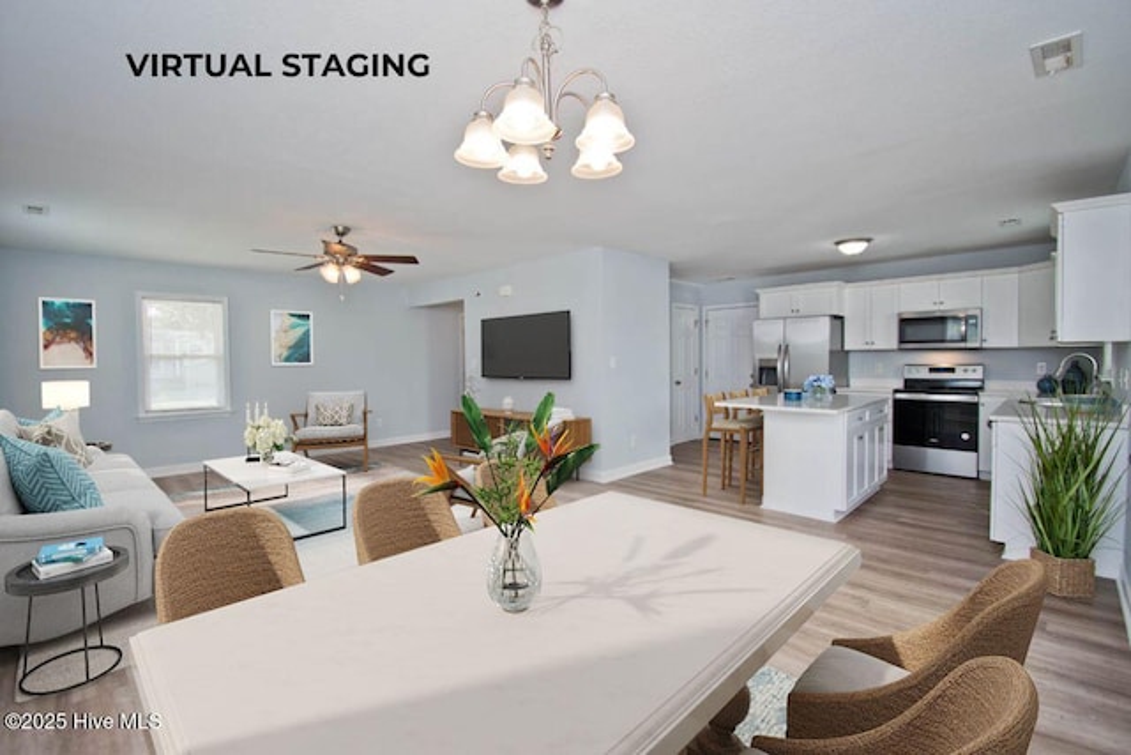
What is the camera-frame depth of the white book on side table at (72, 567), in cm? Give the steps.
Edges: (32, 571), (113, 556)
True size parallel to the image plane: about 32.9 cm
Size in the image = sqrt((113 - 32)^2 + (571 - 556)^2) = 82 px
Focal length: about 550 px
Depth = focal length * true size / size in the image = 550 * 32.9 / 82 = 220.7 cm
